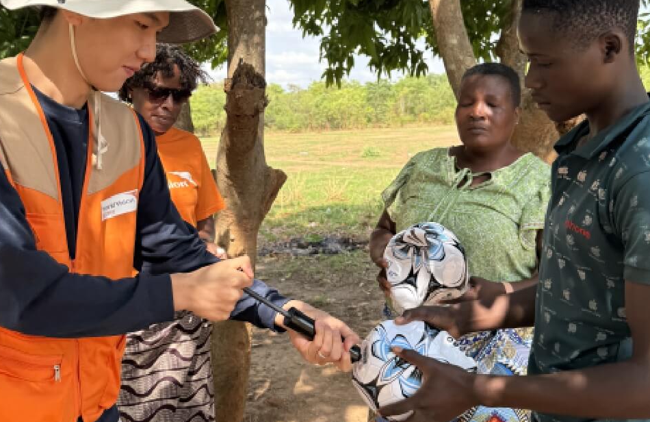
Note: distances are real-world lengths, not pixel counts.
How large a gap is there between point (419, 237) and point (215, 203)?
1.44m

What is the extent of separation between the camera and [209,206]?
323cm

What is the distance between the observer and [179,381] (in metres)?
2.96

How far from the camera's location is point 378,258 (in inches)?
103

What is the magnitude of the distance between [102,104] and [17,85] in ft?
0.89

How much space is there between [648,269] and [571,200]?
0.98 ft

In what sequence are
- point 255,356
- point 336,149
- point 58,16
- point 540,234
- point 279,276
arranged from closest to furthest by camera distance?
point 58,16, point 540,234, point 255,356, point 279,276, point 336,149

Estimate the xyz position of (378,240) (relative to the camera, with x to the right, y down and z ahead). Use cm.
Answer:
(22, 12, 276)

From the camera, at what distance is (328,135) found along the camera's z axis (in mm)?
29542

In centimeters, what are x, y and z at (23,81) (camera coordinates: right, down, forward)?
(-71, -30, 155)

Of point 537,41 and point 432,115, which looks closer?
point 537,41

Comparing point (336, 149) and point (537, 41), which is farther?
point (336, 149)

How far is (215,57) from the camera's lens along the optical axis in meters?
9.18

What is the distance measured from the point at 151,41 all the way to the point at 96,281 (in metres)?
0.62

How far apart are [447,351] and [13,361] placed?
102 cm

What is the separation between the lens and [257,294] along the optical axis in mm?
1813

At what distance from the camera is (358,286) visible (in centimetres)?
679

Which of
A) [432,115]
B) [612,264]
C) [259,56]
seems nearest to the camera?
[612,264]

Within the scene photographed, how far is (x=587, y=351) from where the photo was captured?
139cm

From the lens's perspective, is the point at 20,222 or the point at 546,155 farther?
the point at 546,155

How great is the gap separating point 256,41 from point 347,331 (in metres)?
1.77

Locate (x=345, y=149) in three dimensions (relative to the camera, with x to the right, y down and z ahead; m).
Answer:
(0.68, -2.09, 22.27)

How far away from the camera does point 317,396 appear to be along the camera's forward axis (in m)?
4.65
